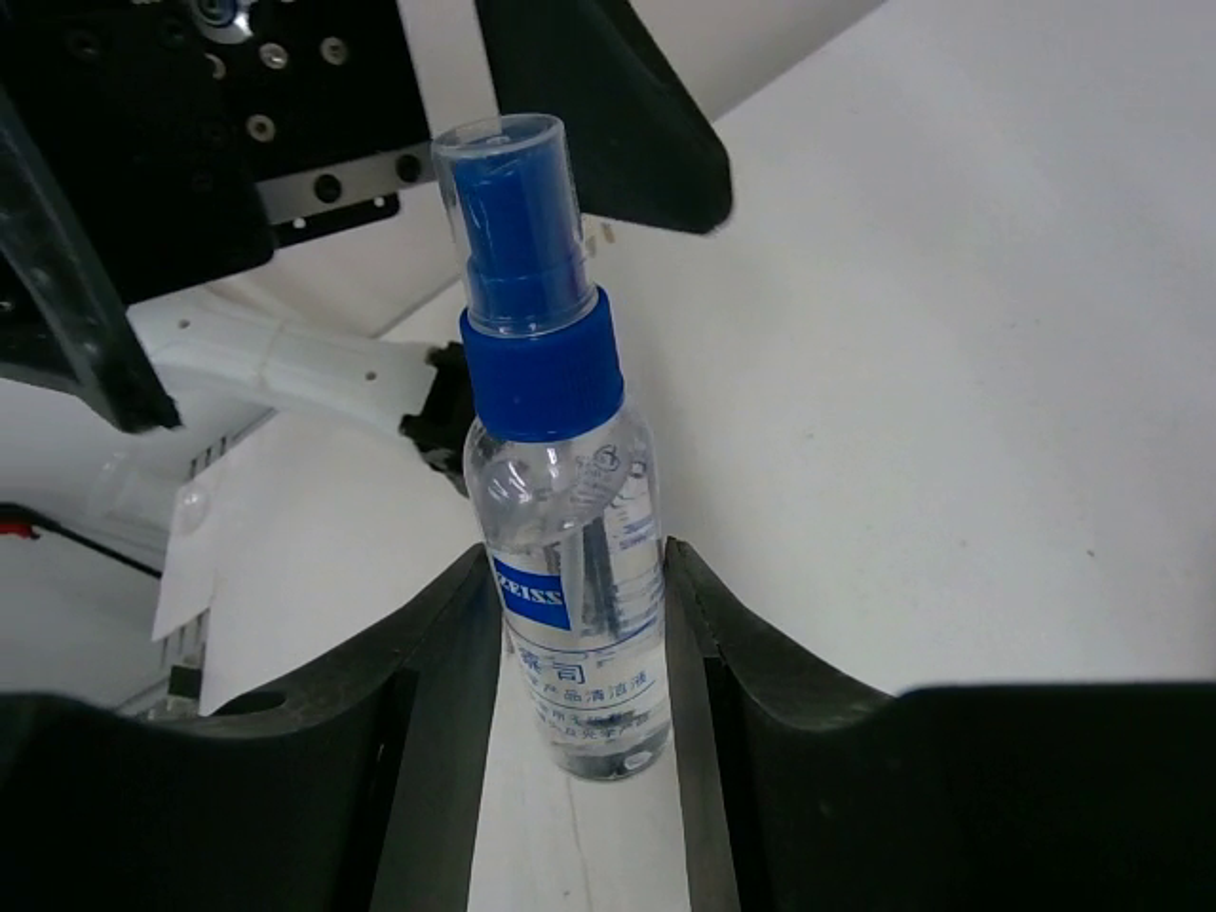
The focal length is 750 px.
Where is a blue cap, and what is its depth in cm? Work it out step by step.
Pixel: (534, 323)
Edge pixels: (500, 119), (556, 439)
Span in pixels = sqrt((556 - 500)^2 + (439 - 119)^2) = 325 px
Physical span ≈ 4.4 cm
Distance from the camera = focal length * physical span / span in pixels = 750 * 4.4 / 325 = 10.2 cm
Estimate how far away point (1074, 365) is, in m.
0.39
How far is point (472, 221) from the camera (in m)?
0.10
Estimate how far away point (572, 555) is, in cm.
12.1
